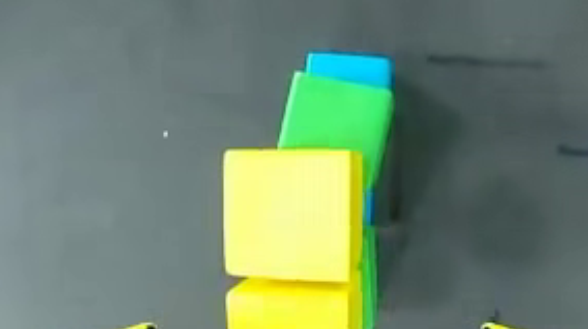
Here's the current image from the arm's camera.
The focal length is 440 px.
distance from camera to the top yellow cube seen at 290,197:
9.8cm
the top yellow cube seen at 290,197 width, estimated:
3.2cm
Euclidean distance the top yellow cube seen at 290,197 to the green cube seen at 328,114:
3.7cm
